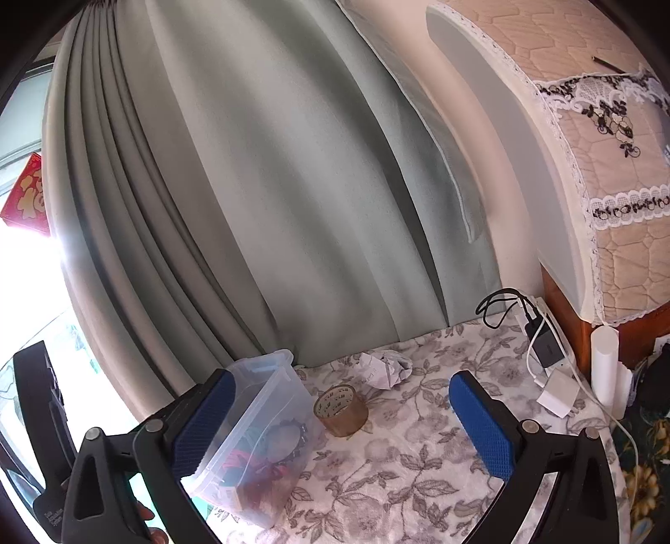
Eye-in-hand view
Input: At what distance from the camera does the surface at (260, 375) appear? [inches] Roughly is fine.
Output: 19 inches
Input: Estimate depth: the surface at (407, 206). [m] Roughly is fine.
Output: 0.40 metres
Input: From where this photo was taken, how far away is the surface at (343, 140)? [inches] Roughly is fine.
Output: 14 inches
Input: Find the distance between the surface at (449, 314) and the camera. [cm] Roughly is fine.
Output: 48 centimetres
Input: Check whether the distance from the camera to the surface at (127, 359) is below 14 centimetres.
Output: no
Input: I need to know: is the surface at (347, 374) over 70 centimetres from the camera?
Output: no
